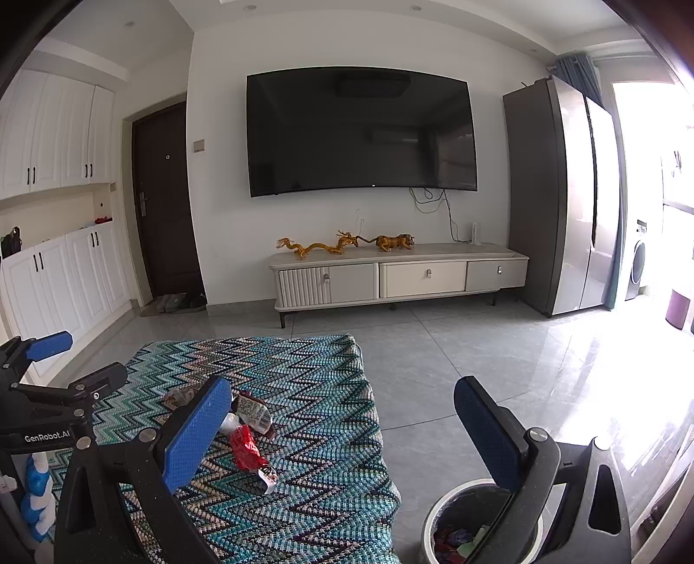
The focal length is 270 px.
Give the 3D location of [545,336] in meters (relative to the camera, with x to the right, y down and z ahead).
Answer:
(1.285, 0.213, 1.323)

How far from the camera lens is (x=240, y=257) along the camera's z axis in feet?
5.714

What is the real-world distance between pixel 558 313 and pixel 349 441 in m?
1.943

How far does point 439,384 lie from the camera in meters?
1.086

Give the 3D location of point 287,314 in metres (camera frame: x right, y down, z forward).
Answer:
(-0.345, 0.075, 1.639)

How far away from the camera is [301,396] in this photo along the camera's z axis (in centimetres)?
42.3

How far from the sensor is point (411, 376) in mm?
1160

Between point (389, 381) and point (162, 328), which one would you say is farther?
point (162, 328)

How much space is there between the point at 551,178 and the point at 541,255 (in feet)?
1.865

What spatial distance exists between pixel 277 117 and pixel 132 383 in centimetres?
162.9

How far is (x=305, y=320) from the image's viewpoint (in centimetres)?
171.0

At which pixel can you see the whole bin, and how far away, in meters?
(437, 516), 0.363 meters

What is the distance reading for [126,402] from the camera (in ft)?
1.226

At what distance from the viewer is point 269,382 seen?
458mm

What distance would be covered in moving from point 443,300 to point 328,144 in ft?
4.462

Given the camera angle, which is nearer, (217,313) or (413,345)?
(413,345)

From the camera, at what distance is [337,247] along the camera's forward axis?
1.668 m

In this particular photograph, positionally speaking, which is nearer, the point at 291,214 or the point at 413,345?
the point at 413,345
